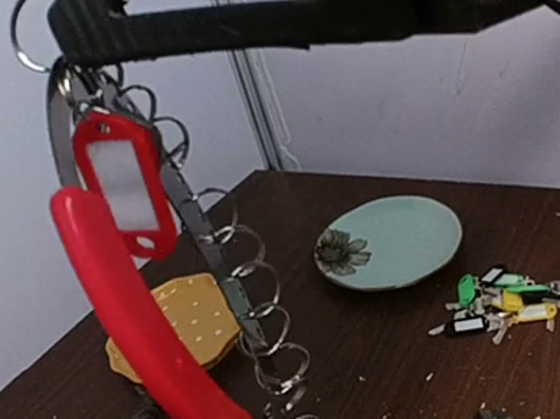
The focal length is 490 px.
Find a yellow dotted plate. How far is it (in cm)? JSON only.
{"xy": [192, 301], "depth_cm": 63.0}
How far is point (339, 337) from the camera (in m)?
0.526
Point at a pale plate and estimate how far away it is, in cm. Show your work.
Position in the image: (393, 241)
Edge pixels: (325, 275), (453, 212)
Apparent size = sqrt((453 - 325)^2 + (275 - 212)^2) = 143 px
Real size: about 19.3 cm
Depth = focal length * real size / apparent size = 490 * 19.3 / 143 = 66.1 cm
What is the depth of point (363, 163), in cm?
89.9
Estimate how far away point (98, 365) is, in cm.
57.3
